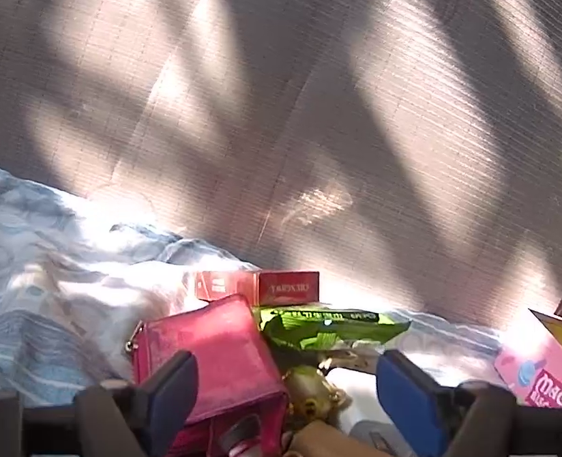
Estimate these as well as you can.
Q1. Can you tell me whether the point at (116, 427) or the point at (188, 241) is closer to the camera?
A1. the point at (116, 427)

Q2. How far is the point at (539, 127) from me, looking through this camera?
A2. 0.46 m

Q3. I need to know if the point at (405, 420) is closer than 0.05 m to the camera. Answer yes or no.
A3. no

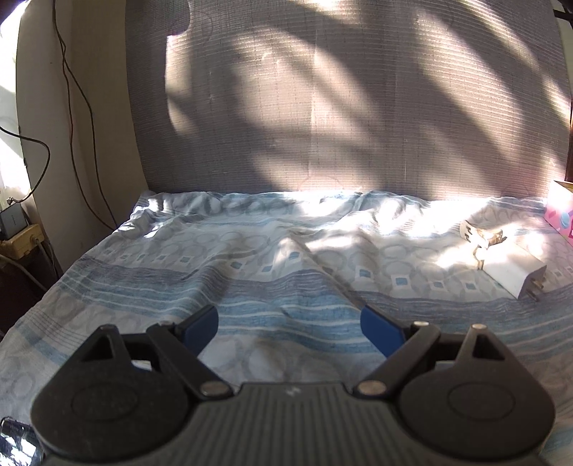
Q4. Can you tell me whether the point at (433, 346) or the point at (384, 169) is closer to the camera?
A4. the point at (433, 346)

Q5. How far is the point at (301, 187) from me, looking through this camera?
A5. 0.40 m

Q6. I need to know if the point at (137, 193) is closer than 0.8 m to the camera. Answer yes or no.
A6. yes

